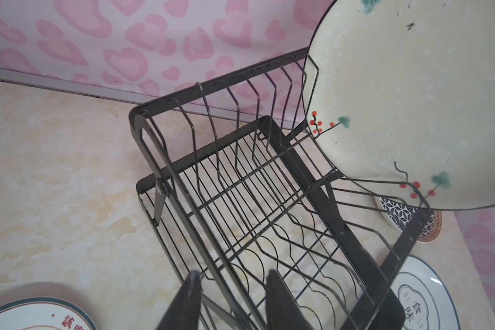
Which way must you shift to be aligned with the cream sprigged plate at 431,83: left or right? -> Hmm, right.
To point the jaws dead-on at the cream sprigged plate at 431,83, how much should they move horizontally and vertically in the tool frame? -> Shift 16.0 centimetres to the right and 6.1 centimetres up.
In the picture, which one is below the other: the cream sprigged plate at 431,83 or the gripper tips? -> In the picture, the gripper tips are below the cream sprigged plate at 431,83.
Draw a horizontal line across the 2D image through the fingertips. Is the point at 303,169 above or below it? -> In the 2D image, the point at 303,169 is above the fingertips.
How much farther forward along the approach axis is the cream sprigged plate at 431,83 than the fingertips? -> Around 11.7 centimetres to go.
